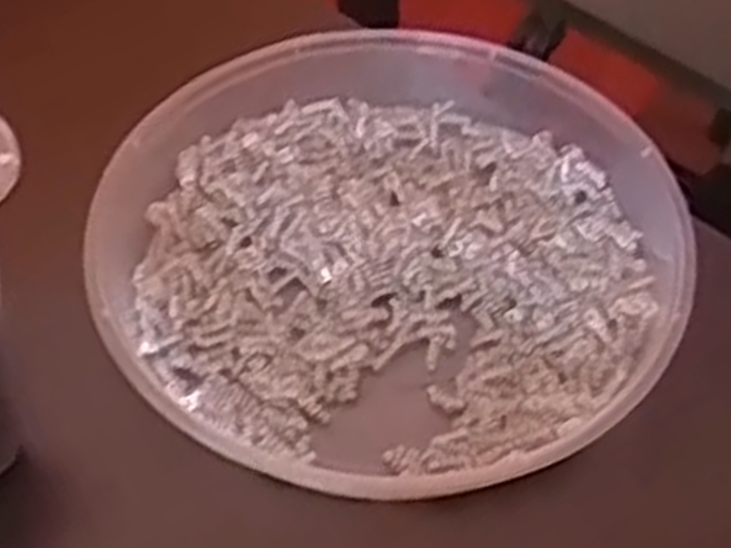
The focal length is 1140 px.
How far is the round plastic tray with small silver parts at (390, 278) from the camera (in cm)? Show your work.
Edge pixels: (82, 266), (697, 266)
True size ≈ 25.2 cm
Size in the image = 697 − 82 = 615 px
Distance = focal length × true size ÷ size in the image = 1140 × 25.2 ÷ 615 = 46.7 cm
